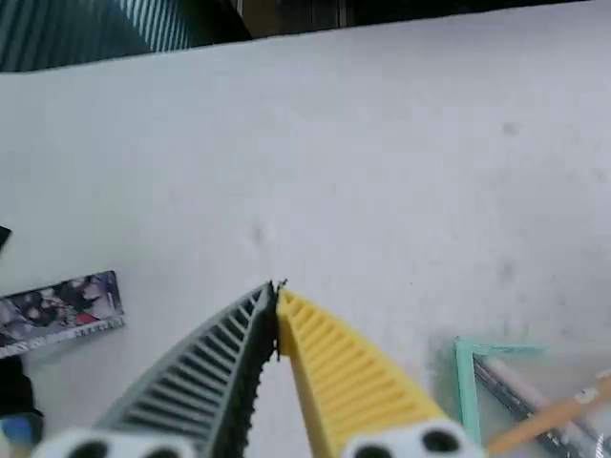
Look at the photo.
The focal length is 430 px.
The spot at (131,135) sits 40 centimetres from the camera.
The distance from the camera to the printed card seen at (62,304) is 34 centimetres.
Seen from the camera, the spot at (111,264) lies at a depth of 36 centimetres.
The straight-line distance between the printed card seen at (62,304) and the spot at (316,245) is 21 centimetres.
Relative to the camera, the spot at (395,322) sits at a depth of 32 centimetres.
